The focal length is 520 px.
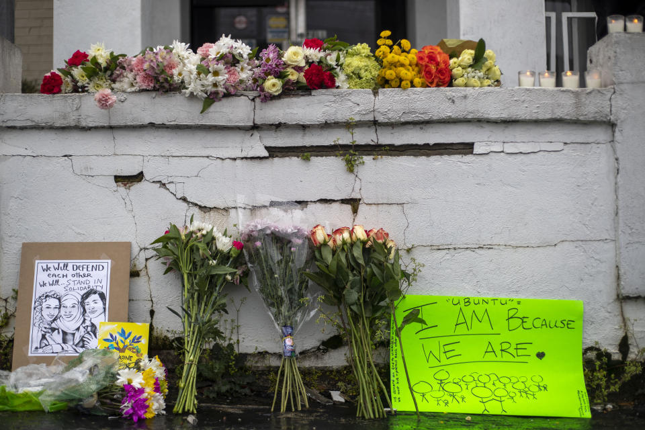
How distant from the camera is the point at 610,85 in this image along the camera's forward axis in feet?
10.1

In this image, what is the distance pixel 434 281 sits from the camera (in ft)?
9.88

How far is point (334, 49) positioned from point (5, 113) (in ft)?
6.55

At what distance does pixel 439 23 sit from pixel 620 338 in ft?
11.9

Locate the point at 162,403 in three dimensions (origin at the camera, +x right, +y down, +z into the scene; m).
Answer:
(-0.79, 0.94, 2.58)

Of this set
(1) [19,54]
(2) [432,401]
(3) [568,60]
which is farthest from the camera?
(3) [568,60]

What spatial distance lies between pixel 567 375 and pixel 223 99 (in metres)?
2.46

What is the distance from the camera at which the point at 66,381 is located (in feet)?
8.53

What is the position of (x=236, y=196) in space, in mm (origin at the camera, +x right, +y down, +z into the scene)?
(-507, -109, 3049)

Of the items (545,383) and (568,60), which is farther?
(568,60)

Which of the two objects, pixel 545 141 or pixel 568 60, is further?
pixel 568 60

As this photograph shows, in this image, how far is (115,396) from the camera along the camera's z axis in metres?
2.54

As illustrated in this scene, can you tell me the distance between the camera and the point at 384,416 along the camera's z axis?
8.43 ft

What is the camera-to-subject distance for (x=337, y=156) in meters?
3.05

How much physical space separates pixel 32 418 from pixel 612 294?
3.14m

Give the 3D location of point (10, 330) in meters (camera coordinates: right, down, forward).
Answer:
(-1.83, 0.67, 3.04)

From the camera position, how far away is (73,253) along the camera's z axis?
3010 mm

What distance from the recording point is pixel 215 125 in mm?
3041

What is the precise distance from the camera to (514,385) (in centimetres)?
273

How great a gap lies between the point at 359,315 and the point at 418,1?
392 centimetres

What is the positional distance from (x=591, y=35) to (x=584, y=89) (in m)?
2.34

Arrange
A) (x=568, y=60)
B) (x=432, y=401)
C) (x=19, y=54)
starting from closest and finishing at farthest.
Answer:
(x=432, y=401)
(x=19, y=54)
(x=568, y=60)
